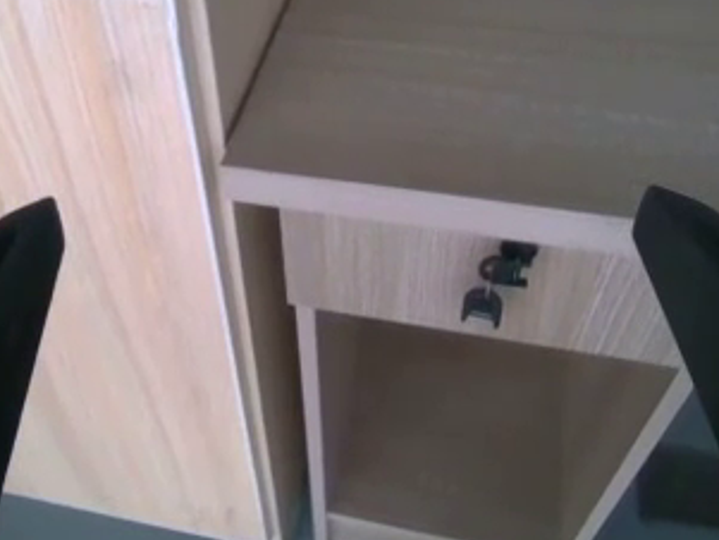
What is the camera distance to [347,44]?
50.1 cm

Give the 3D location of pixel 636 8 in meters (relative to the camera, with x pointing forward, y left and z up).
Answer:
(0.532, -0.181, 0.172)

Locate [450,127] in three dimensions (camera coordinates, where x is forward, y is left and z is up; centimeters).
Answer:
(45.3, -5.2, 8.0)

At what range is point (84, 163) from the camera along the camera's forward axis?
0.441 metres

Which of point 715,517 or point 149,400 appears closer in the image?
point 149,400

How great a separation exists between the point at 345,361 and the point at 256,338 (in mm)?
211

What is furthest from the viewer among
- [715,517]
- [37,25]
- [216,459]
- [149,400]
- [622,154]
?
[715,517]

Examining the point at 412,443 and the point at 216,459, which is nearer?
the point at 216,459

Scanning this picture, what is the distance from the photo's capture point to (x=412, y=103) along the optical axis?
1.527 ft

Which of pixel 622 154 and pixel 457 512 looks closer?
pixel 622 154

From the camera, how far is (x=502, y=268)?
44.8 cm

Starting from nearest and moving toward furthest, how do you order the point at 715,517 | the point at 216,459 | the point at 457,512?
the point at 216,459, the point at 457,512, the point at 715,517

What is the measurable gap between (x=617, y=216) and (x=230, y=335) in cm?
27.6

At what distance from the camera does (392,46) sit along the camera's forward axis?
1.640ft

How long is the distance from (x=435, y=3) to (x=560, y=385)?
582 mm

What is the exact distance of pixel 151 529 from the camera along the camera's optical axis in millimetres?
979

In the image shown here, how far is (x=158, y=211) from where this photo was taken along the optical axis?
1.523 feet

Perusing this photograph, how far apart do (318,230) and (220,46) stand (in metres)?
0.124

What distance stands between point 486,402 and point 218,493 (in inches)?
13.85

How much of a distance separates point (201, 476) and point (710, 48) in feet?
1.838

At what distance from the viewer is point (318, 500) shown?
831 millimetres

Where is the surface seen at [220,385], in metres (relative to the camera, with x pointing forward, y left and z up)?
(0.615, 0.109, -0.093)

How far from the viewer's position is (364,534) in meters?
0.916
